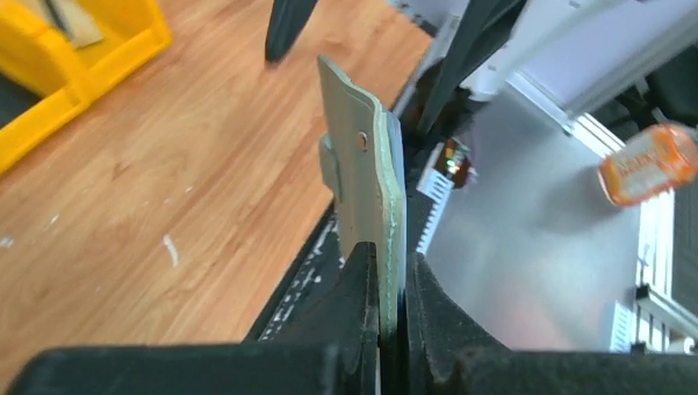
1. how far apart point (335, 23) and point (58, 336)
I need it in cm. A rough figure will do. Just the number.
54
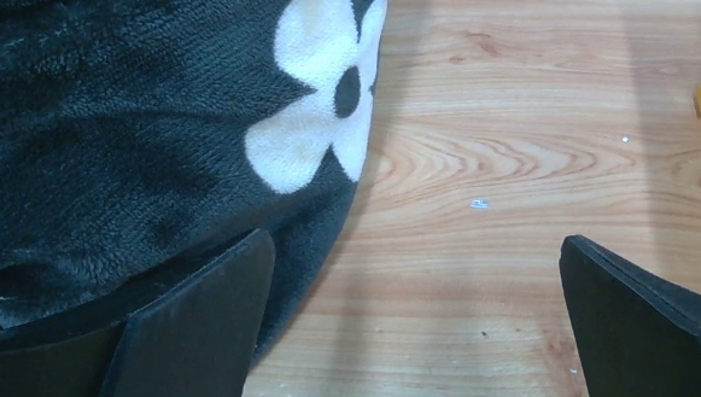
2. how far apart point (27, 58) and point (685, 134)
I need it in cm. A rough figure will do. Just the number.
27
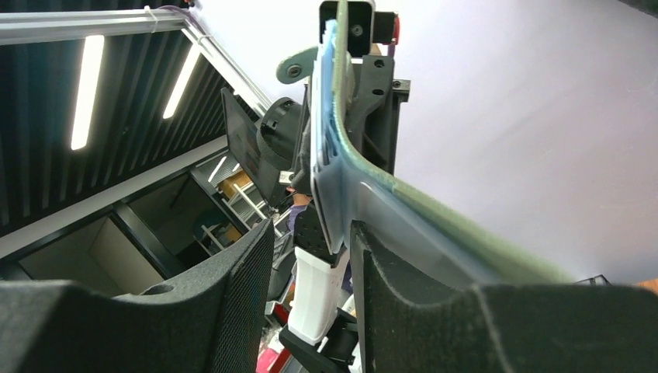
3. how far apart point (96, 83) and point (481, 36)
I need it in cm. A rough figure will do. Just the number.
296
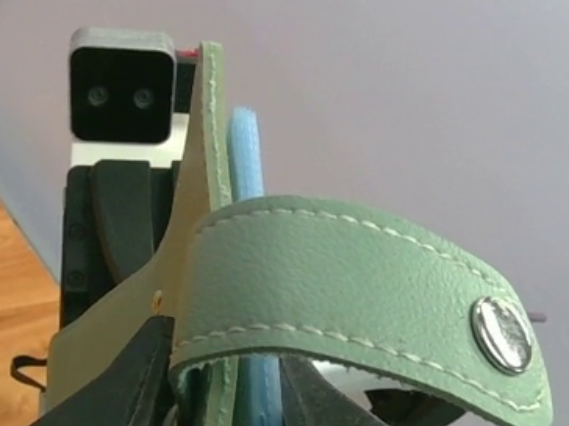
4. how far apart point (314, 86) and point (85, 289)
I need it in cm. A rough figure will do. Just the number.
70
